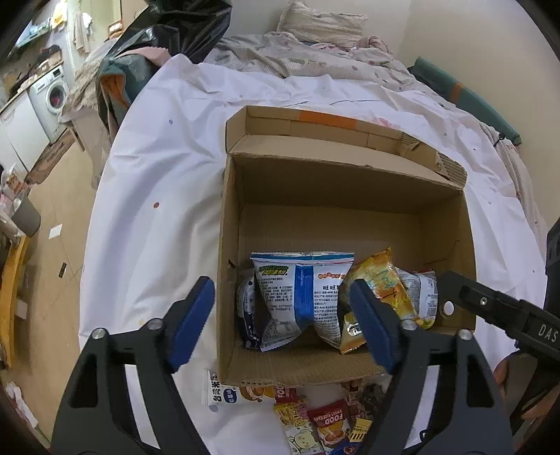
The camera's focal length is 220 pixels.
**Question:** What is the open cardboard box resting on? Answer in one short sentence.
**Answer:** The box is resting on a surface covered with a white sheet.

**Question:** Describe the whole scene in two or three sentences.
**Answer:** An open cardboard box holding several packages sits on a white sheet, with more colourful packets lying in front of it. Dark gripper parts reach in from the lower left and the right side. Behind the box there is rumpled cloth, and a wooden-looking floor shows on the left.

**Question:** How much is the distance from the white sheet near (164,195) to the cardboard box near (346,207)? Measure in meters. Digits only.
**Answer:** 0.266

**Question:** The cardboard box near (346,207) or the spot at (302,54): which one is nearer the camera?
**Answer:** cardboard box near (346,207)

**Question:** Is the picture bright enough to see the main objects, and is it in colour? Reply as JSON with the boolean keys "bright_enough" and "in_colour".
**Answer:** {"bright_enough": true, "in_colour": true}

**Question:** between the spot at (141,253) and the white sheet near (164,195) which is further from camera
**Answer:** white sheet near (164,195)

